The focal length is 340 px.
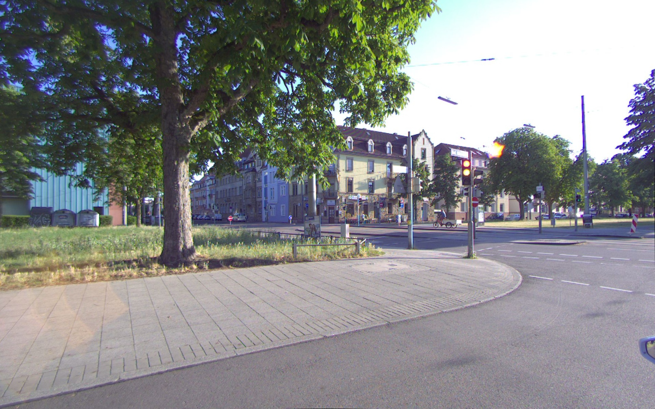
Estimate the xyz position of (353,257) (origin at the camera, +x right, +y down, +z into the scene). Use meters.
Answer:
(0.66, 1.33, 9.17)

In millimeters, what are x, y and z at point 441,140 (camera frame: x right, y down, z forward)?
(26340, -14947, 79065)

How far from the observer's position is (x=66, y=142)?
1151 cm

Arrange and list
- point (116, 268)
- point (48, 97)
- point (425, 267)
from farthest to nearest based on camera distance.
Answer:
point (48, 97) → point (425, 267) → point (116, 268)

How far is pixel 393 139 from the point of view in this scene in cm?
6541

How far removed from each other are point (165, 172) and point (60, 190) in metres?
39.7

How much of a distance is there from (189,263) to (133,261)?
1.16 metres

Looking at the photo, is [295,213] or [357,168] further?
[295,213]

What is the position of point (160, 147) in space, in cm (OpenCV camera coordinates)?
(-383, -130, 760)

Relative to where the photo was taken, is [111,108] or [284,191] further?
[284,191]

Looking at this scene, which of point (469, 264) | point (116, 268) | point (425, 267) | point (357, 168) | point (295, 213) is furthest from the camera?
point (295, 213)

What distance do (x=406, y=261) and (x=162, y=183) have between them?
623 cm

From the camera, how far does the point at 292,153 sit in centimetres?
1194

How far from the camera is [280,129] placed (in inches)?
455

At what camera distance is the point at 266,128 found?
40.3 feet

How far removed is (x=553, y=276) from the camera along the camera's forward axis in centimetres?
764

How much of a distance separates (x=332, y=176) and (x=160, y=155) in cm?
4852

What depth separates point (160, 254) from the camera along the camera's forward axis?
7.65 metres

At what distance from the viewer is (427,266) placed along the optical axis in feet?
27.0

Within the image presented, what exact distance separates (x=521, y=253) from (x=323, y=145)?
784 cm

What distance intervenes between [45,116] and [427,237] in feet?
55.2

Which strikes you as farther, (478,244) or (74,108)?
(478,244)

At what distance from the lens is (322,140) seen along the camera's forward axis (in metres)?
10.8
